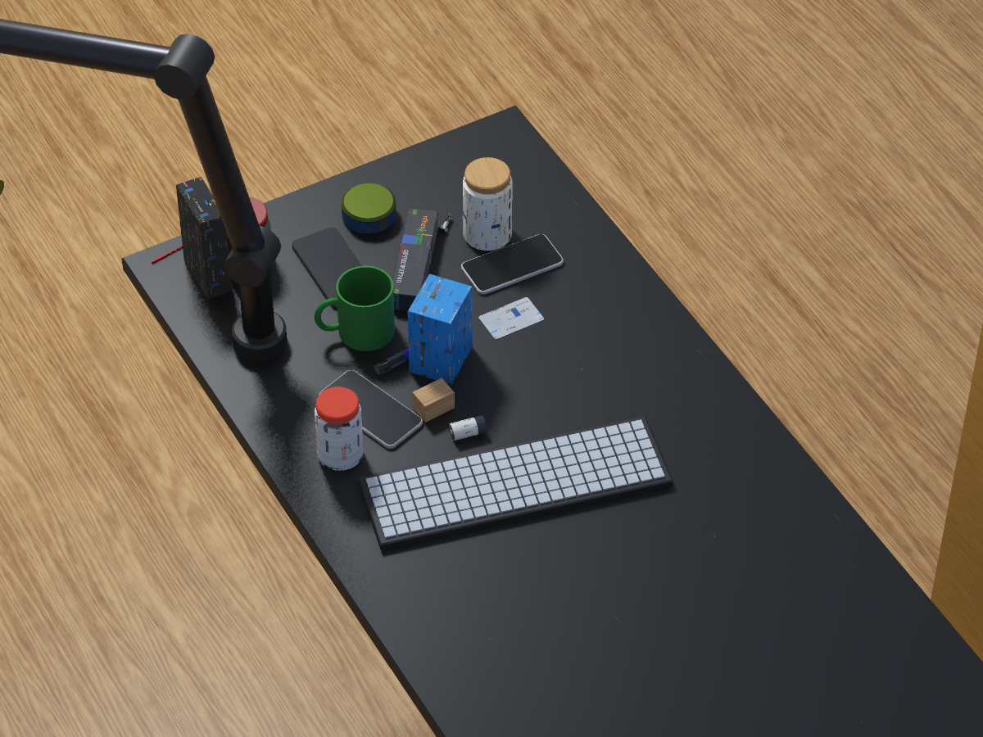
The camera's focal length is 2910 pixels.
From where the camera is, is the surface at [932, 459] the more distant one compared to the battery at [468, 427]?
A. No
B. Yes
B

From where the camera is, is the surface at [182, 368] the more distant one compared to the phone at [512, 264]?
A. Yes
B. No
A

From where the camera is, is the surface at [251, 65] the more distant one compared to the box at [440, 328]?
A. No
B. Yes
B

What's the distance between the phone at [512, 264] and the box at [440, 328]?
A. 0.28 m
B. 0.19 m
A

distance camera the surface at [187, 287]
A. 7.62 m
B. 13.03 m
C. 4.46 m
C

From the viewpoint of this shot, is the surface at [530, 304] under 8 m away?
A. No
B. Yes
B

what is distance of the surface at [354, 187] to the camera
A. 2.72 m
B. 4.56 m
B

